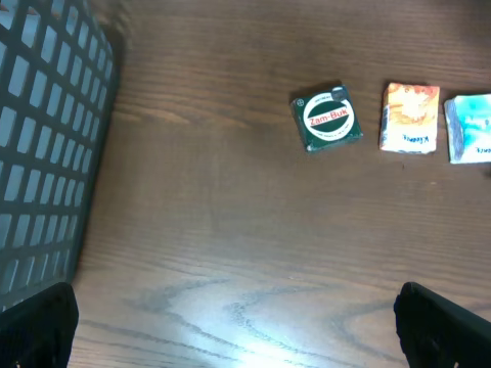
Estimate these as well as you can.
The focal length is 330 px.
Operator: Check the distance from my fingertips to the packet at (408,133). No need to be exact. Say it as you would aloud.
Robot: Thirteen inches.
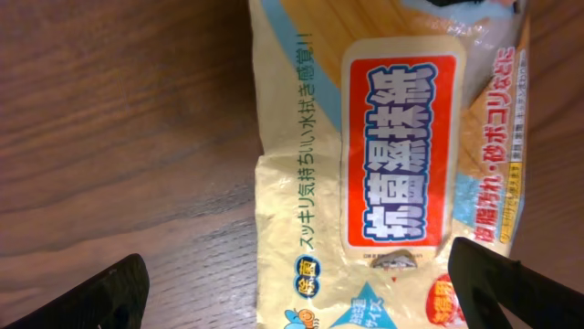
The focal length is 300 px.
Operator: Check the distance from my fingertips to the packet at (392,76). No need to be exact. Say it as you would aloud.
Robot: Three inches.
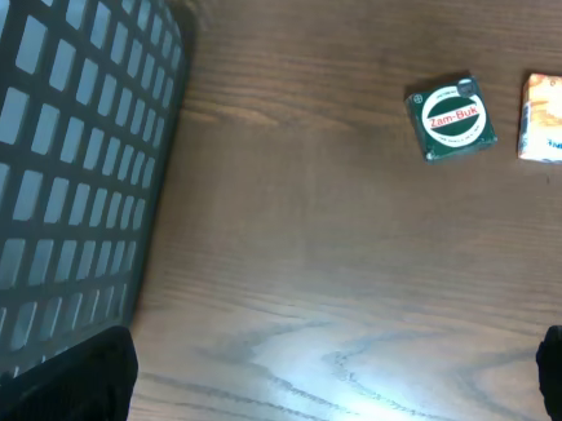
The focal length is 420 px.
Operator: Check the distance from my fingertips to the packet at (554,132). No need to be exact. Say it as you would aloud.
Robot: Fourteen inches.
